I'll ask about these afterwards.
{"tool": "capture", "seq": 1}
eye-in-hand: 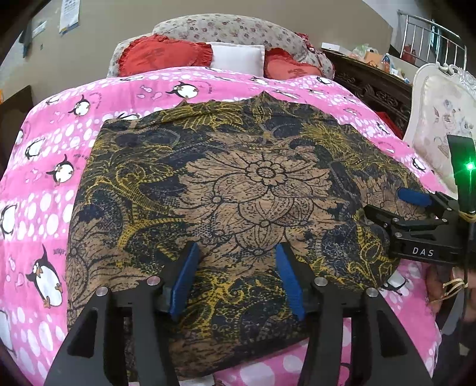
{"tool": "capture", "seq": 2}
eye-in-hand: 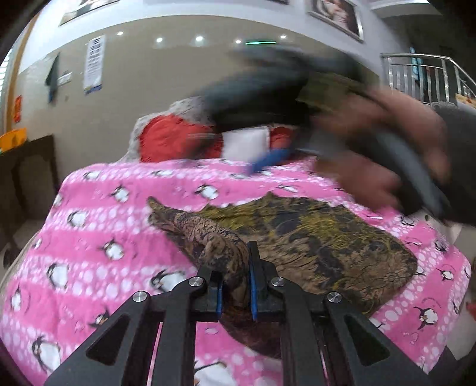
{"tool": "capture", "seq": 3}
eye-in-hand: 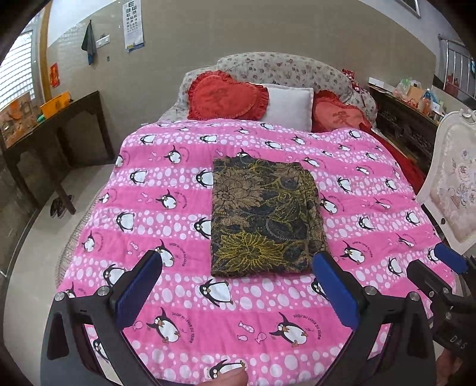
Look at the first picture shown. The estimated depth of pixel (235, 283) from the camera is 9.9 cm.
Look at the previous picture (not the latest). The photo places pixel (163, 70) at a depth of 99.4 cm.
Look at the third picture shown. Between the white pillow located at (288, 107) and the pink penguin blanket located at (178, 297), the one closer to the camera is the pink penguin blanket.
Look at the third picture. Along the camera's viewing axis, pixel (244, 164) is 45.8 cm out.
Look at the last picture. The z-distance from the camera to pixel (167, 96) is 125.0 cm.
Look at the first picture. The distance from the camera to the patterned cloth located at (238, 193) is 14.3 cm.
